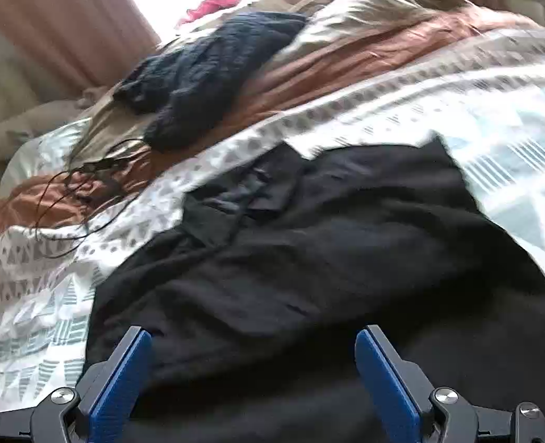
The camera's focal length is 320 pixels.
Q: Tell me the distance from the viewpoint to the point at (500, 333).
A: about 179 mm
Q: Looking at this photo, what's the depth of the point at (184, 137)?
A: about 641 mm
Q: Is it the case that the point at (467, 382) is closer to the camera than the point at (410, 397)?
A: no
